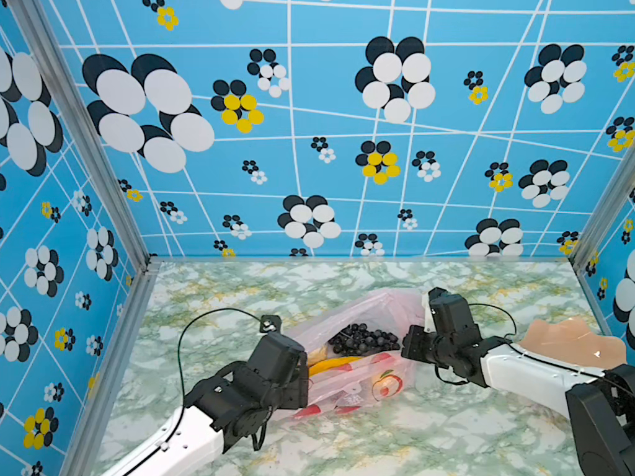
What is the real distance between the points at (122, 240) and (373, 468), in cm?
84.0
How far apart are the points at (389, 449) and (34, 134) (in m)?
0.886
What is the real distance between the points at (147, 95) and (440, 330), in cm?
74.2
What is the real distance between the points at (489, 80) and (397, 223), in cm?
39.1
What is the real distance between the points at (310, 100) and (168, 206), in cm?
45.0
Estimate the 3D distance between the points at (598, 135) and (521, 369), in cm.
66.4
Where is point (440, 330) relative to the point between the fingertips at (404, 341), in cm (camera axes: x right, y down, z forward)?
3.2, -3.5, -18.6
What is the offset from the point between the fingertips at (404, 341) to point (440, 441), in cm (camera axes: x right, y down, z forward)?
6.2, 19.5, -6.1
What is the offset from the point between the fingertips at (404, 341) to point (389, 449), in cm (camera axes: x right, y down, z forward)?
-4.1, 20.7, -7.6
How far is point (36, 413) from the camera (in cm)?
83.9
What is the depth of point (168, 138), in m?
0.996
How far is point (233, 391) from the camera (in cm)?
56.8
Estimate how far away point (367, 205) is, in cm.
114.4
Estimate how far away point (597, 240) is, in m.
1.182
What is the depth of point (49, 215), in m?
0.881
